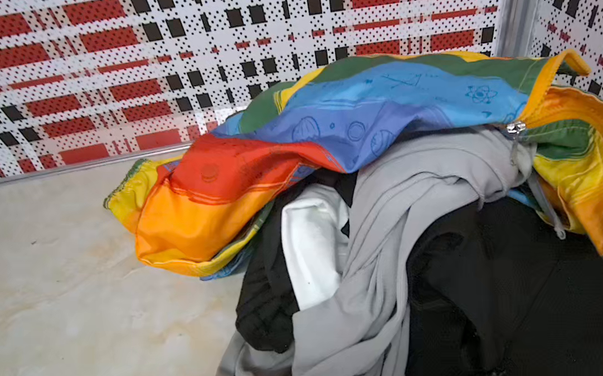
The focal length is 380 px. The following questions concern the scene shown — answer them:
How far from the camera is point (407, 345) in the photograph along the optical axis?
0.730 feet

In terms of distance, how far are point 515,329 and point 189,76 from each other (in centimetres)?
53.5

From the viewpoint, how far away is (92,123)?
0.628 meters

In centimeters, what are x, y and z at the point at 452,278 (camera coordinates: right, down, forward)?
(8.7, 4.9, 20.1)

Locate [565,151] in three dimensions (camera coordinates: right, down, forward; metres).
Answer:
(0.191, -0.025, 0.250)

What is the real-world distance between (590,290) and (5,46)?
0.689 meters

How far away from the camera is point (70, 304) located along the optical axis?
40.7 cm

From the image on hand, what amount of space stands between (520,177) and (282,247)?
0.182 meters

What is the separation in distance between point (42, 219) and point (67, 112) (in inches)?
6.60

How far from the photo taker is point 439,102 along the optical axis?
0.213 meters

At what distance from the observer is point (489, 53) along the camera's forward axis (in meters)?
0.575

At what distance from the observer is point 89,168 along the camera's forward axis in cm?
60.6

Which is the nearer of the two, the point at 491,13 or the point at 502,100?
the point at 502,100

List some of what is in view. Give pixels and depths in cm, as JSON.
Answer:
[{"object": "grey cloth", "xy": [365, 365], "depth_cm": 20.5}]

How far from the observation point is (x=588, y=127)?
0.228m

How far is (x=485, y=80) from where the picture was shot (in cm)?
23.3

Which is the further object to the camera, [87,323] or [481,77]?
[87,323]

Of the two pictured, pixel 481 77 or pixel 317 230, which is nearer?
pixel 481 77
